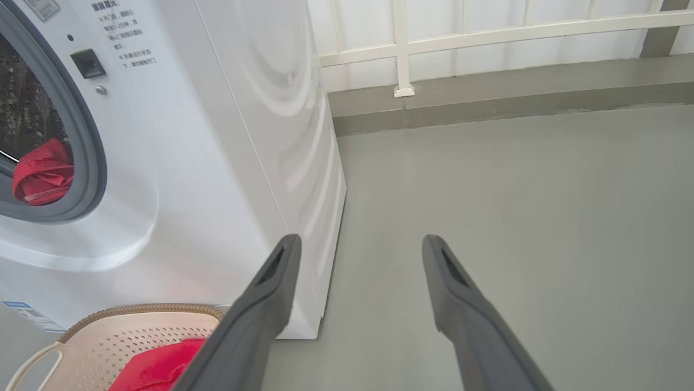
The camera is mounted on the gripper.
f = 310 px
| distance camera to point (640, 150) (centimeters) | 67.9 |
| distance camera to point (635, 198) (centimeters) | 58.0 |
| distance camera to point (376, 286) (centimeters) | 55.2 |
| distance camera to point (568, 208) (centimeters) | 59.8 |
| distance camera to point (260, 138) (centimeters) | 32.8 |
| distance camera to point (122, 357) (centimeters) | 49.4 |
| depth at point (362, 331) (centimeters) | 49.5 |
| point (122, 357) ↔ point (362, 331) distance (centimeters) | 39.9 |
